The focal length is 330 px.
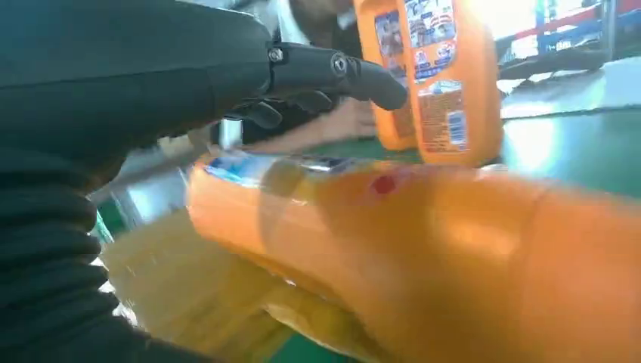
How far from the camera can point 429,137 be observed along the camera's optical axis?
13.60 inches

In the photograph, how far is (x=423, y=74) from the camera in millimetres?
328

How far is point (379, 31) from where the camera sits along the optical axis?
412mm

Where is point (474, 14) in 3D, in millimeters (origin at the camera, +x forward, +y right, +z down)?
(295, 137, -155)

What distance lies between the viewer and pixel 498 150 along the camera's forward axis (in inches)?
13.31

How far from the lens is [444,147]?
0.339 meters

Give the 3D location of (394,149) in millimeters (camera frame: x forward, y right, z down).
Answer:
(463, 99, -48)

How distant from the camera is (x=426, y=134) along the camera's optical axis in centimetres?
34.7

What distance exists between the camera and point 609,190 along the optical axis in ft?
0.704

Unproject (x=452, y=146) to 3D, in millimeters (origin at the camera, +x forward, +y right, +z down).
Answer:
(334, 131, -38)

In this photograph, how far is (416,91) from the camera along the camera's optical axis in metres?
0.339

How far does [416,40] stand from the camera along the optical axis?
0.322 meters
